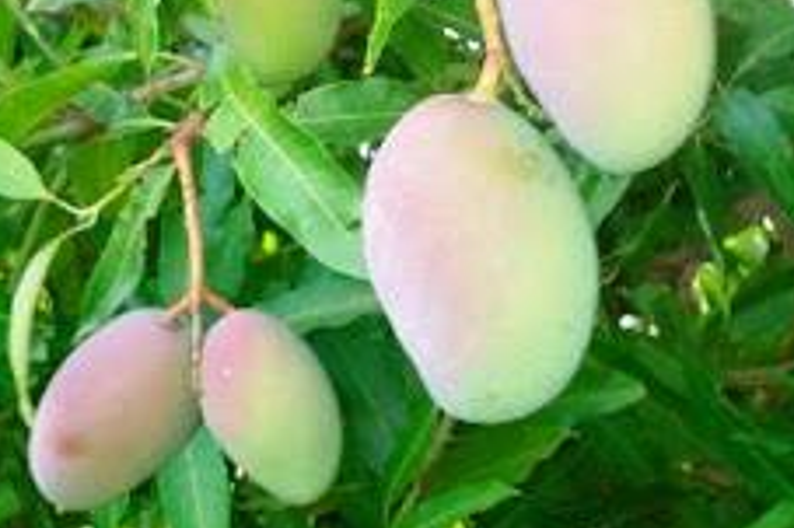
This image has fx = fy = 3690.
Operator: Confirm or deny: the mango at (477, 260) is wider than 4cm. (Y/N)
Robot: Y
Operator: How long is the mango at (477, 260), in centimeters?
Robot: 11.4cm
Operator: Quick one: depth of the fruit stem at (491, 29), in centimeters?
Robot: 128.7cm
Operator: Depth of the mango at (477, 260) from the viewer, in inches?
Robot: 50.6in
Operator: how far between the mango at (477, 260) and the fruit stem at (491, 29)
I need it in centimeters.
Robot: 8.0cm
